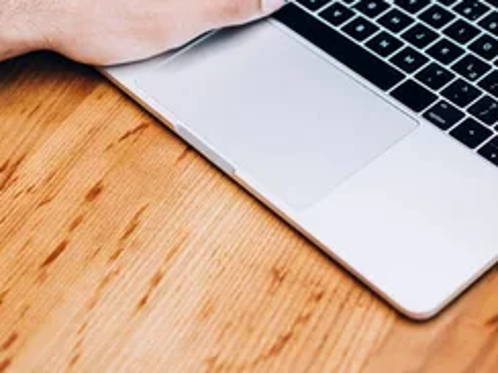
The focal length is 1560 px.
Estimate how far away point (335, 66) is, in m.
0.941
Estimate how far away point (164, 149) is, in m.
0.906
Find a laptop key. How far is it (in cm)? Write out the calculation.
Pixel: (339, 47)
Edges: (280, 11), (399, 82)
Size in pixels = √((399 - 280)² + (82 - 11)²) = 139 px
Real size ≈ 8.4 cm
Depth = focal length · real size / size in pixels = 1560 · 8.4 / 139 = 94.3 cm
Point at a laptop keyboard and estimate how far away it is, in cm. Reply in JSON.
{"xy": [429, 41], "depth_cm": 95.1}
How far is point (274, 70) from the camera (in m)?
0.939
